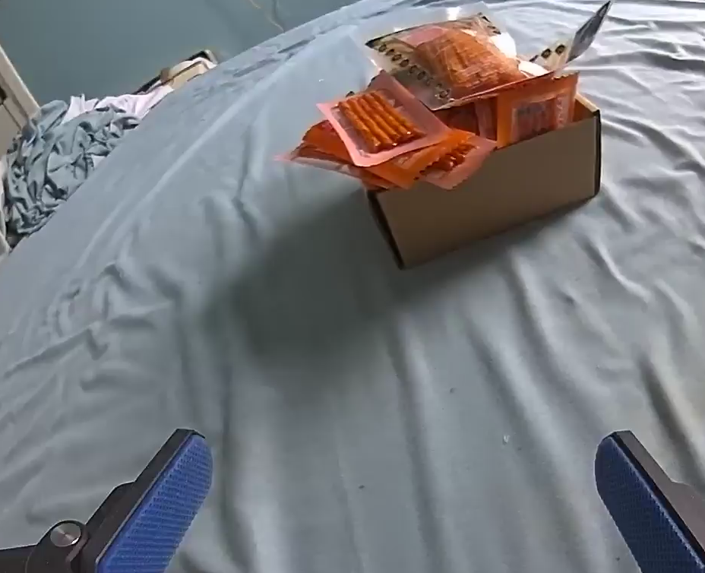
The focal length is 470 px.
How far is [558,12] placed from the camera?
22.95 inches

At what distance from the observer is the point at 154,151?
768 mm

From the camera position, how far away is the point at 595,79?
1.428ft

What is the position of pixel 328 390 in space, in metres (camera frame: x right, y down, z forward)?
(-0.016, 0.068, 0.303)

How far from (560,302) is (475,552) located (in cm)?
16.7

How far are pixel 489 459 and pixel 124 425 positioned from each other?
0.292m

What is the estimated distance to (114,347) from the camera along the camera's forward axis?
424 millimetres

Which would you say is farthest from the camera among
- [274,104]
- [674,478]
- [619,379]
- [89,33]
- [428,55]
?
[89,33]

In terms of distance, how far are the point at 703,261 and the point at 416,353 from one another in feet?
0.702

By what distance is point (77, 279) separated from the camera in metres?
0.558

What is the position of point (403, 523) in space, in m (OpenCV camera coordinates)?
(0.025, 0.127, 0.227)

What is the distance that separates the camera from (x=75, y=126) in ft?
2.862

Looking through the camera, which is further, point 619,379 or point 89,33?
point 89,33

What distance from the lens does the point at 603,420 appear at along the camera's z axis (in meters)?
0.223

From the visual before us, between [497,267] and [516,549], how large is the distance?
0.192 metres

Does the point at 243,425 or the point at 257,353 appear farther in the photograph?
the point at 257,353

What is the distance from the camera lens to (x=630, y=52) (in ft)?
1.465

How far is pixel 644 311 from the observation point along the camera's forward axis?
10.03 inches

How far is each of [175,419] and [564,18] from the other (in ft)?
2.321

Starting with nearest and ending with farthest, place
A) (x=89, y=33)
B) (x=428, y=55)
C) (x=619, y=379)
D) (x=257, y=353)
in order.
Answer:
(x=619, y=379)
(x=428, y=55)
(x=257, y=353)
(x=89, y=33)

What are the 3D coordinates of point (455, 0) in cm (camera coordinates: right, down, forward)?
(18.0, -54.5, 75.5)

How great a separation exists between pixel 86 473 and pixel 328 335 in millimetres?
245

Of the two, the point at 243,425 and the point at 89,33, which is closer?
the point at 243,425
